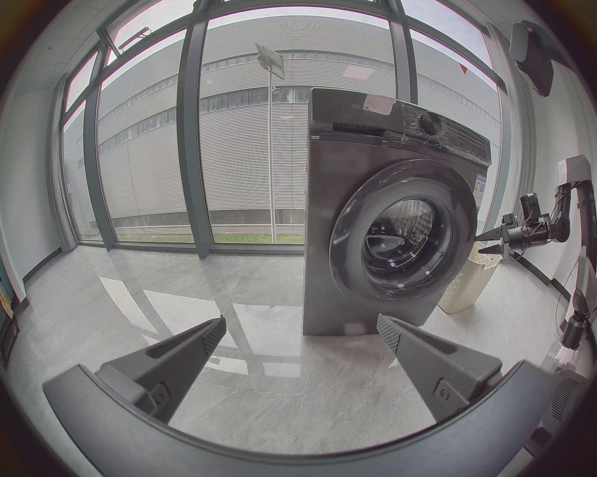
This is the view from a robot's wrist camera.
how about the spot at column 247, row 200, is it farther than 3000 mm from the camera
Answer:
No
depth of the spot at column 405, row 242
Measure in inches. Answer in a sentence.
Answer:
From the viewpoint of this photo, the spot at column 405, row 242 is 19.1 in away.
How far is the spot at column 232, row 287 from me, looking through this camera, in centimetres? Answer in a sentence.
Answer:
The distance between the lens and the spot at column 232, row 287 is 89.8 cm.
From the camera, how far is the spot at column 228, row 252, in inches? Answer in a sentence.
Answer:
Measured from the camera, the spot at column 228, row 252 is 48.8 in away.
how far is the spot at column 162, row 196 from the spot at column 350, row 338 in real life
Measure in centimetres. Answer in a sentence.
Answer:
The Euclidean distance from the spot at column 350, row 338 to the spot at column 162, row 196 measures 166.8 cm.
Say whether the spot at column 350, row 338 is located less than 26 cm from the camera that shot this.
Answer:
No
